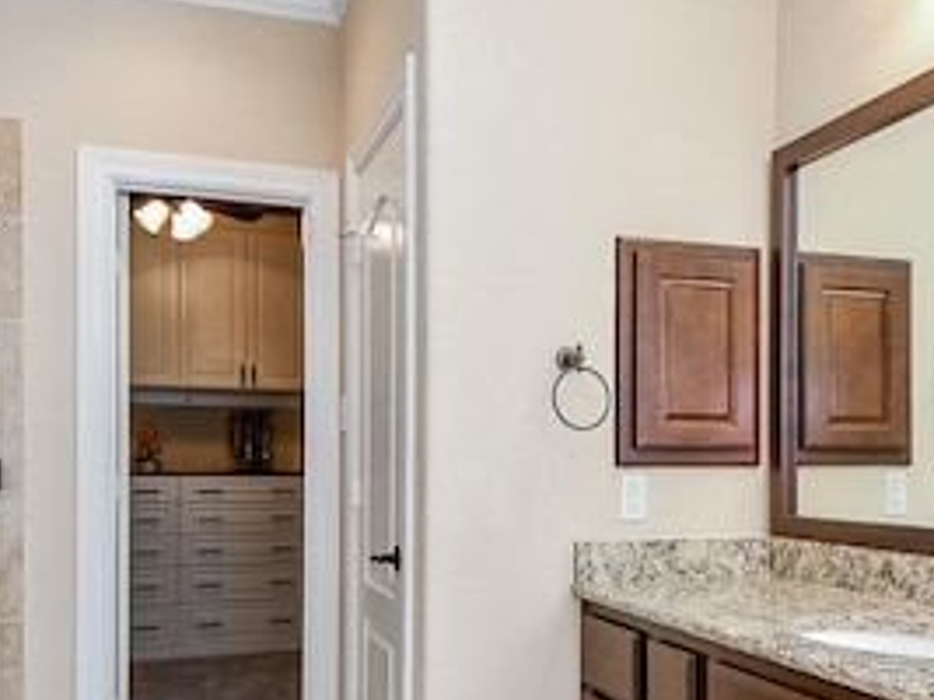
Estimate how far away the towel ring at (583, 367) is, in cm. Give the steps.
Endpoints: (580, 342), (580, 433)
Real size ≈ 22.1 cm
Size in the image = 433 - 342 = 91 px
Focal length ≈ 960 px
Distance = focal length * real size / size in the image = 960 * 22.1 / 91 = 233.1 cm
